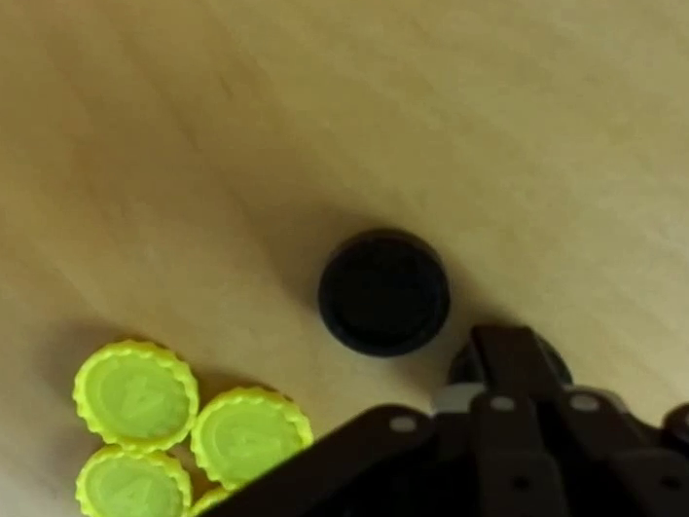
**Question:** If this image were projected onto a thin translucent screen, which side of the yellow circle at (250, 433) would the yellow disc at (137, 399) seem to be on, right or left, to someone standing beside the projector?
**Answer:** left

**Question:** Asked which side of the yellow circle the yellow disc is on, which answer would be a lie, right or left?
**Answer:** right

